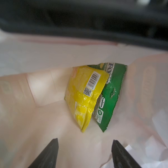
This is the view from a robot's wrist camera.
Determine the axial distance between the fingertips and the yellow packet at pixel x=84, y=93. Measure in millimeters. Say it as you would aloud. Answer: one hundred seven millimetres
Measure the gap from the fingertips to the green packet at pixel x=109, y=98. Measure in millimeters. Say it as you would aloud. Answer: one hundred seven millimetres
